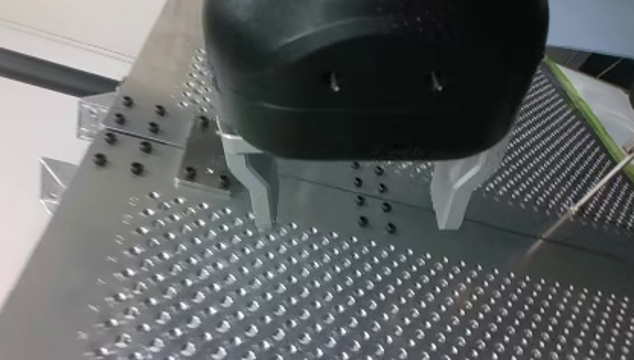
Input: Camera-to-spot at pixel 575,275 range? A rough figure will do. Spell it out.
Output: five hundred twenty millimetres
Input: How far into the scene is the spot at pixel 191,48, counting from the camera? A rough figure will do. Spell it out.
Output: five hundred seventy-six millimetres
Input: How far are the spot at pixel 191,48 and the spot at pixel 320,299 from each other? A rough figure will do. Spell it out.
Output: three hundred sixty-seven millimetres
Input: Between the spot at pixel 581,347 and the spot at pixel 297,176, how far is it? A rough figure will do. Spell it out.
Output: three hundred eighteen millimetres
